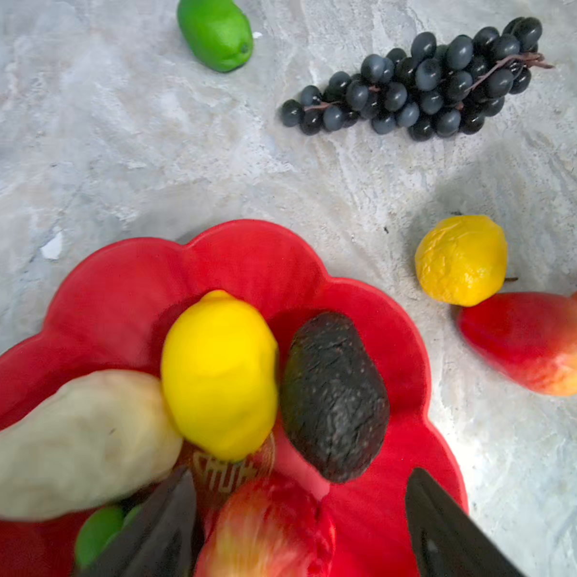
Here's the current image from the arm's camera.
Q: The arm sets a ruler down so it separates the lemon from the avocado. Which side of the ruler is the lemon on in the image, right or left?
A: left
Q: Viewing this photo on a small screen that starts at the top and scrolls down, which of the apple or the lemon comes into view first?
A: the lemon
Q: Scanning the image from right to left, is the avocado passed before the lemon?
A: yes
